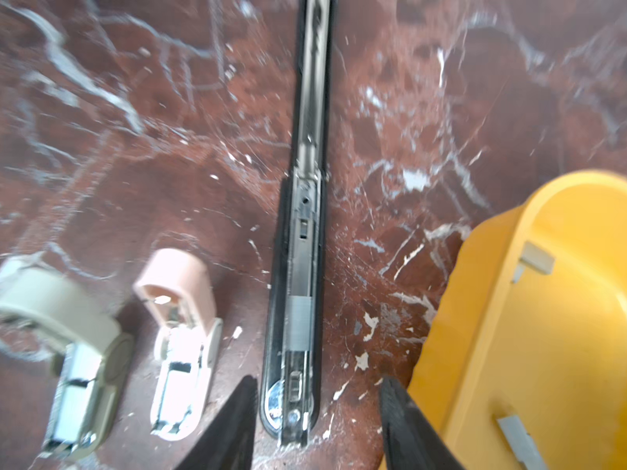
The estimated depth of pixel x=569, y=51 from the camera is 22 centimetres.
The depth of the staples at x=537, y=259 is 19 centimetres.
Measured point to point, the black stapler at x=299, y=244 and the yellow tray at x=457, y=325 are 10 centimetres apart.
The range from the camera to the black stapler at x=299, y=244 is 15 centimetres.
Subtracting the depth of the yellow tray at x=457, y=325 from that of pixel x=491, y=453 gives 3 centimetres.
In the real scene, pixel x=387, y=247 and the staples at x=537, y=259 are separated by 11 centimetres, point to point.
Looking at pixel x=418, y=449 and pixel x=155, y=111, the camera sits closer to pixel x=418, y=449.
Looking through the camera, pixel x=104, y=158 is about 18 centimetres away.
